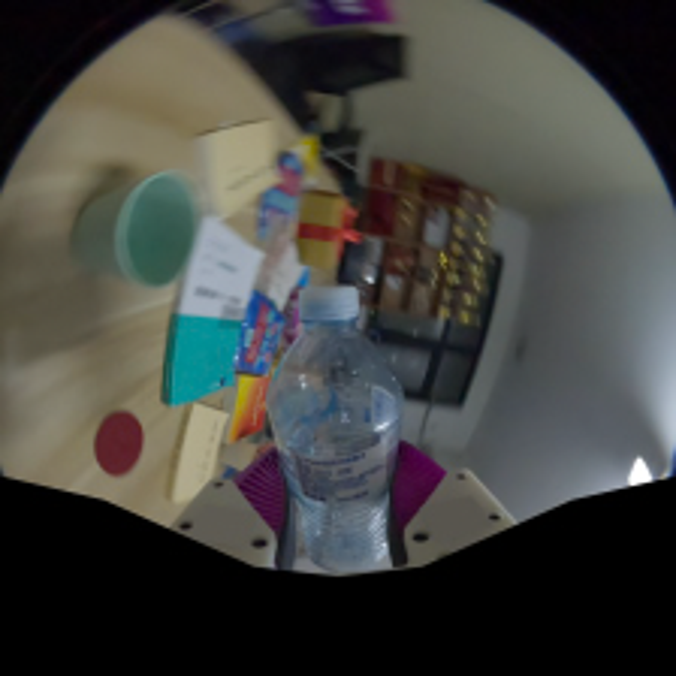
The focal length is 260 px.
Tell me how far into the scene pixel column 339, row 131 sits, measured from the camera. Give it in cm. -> 108 centimetres.
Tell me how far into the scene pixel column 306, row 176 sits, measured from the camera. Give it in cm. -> 61 centimetres.
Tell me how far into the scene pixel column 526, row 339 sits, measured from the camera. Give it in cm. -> 277 centimetres.
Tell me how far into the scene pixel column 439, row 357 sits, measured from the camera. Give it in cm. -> 354 centimetres.
